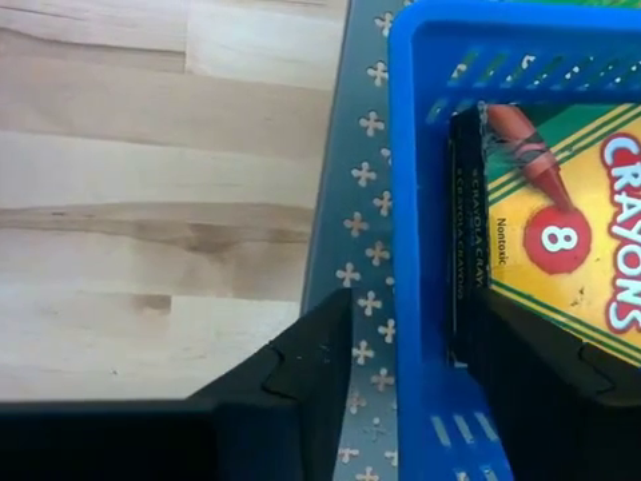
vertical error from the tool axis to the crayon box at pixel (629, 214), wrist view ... up: 14 mm
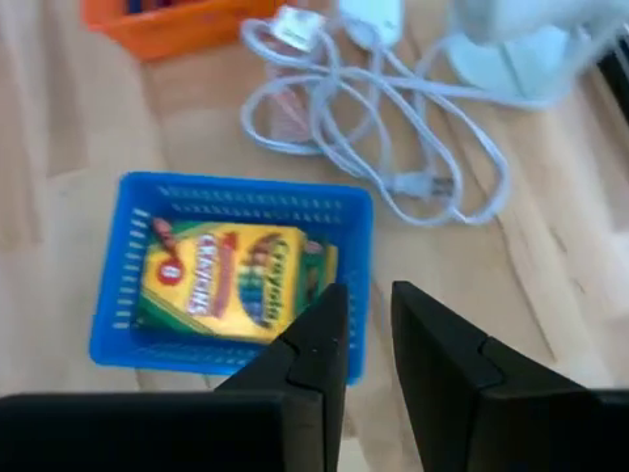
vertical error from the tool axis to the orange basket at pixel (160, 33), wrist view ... up: 83 mm
